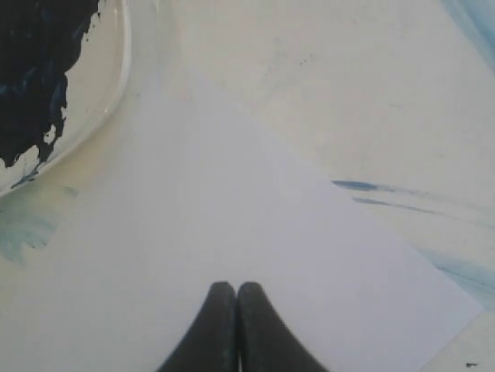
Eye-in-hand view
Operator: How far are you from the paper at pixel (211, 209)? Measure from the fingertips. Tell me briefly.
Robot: The paper at pixel (211, 209) sits 117 millimeters from the gripper's fingertips.
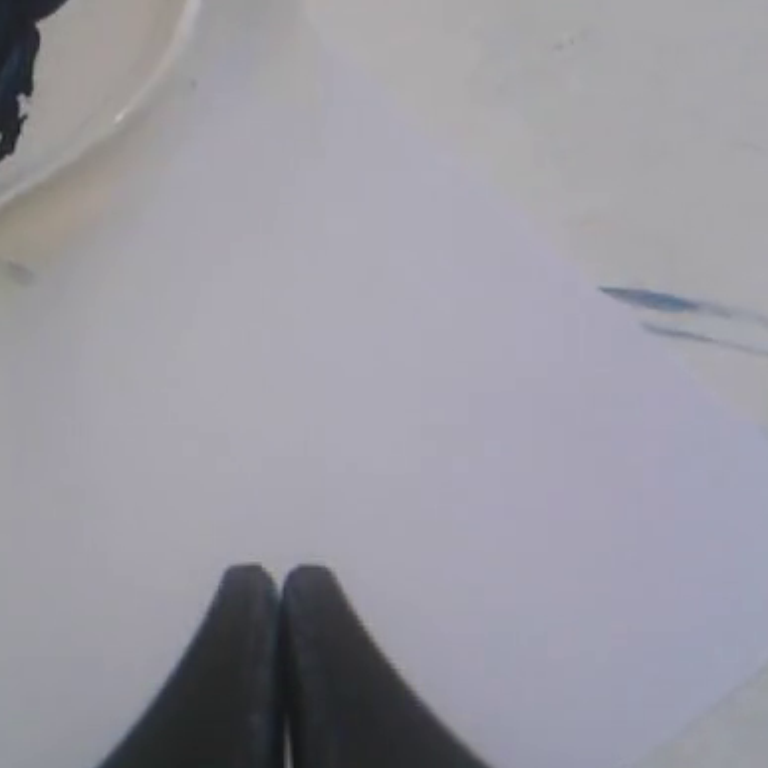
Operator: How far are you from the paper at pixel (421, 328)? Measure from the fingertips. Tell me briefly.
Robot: The paper at pixel (421, 328) sits 133 millimeters from the gripper's fingertips.
